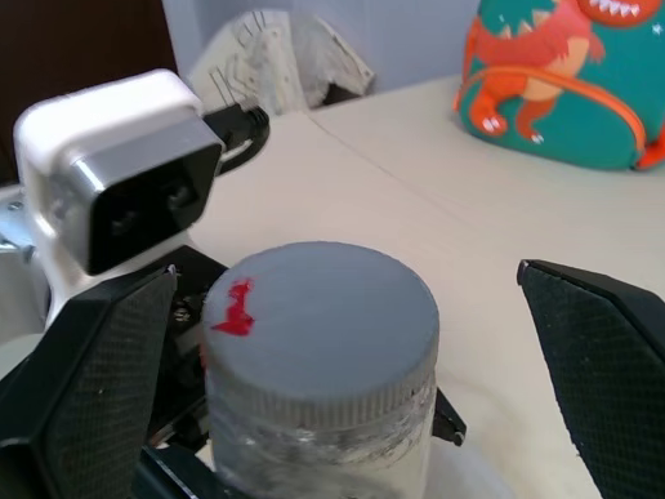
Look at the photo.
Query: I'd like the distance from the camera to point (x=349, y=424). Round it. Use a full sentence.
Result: The camera is separated from point (x=349, y=424) by 11 cm.
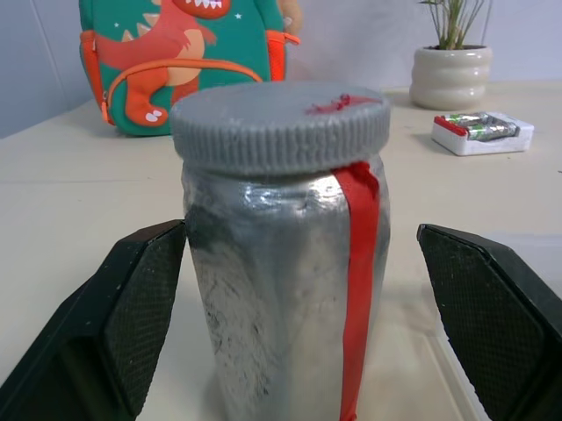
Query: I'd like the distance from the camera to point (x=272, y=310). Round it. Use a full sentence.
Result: The camera is separated from point (x=272, y=310) by 8 cm.
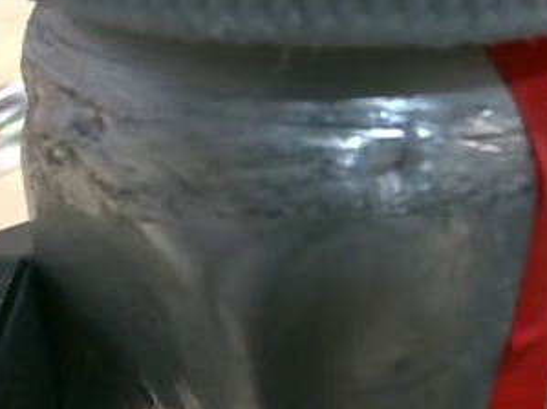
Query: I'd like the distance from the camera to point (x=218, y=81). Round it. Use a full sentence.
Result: The camera is separated from point (x=218, y=81) by 6 cm.
